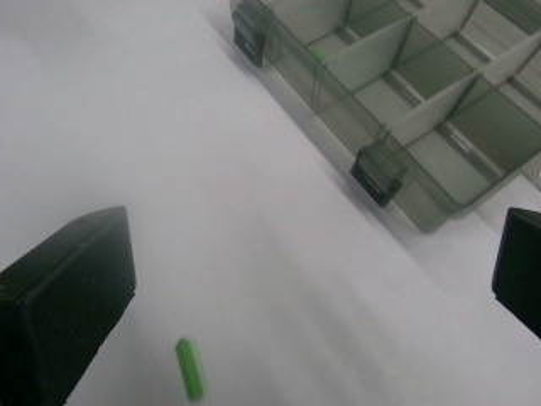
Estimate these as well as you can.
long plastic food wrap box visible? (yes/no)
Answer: No
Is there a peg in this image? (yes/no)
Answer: Yes
